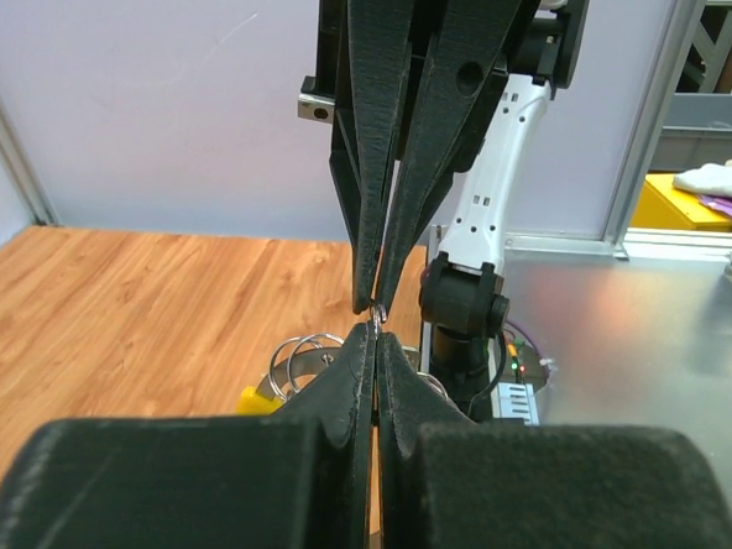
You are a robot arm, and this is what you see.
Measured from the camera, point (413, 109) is 0.15 m away.
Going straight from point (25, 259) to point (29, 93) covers 0.27 m.
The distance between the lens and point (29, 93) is 0.78 m.
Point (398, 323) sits 0.64 m from the camera.
